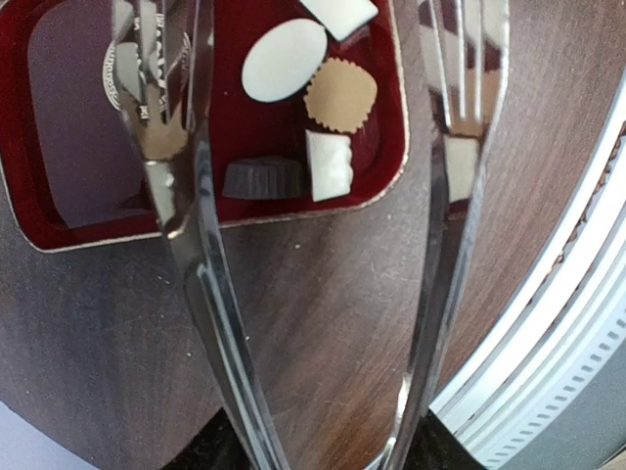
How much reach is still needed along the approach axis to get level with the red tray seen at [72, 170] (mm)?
Approx. 97 millimetres.
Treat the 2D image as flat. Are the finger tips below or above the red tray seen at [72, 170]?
In the 2D image, the finger tips are below the red tray seen at [72, 170].
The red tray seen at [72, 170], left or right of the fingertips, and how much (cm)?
Roughly 15.3 centimetres to the left for the red tray seen at [72, 170].
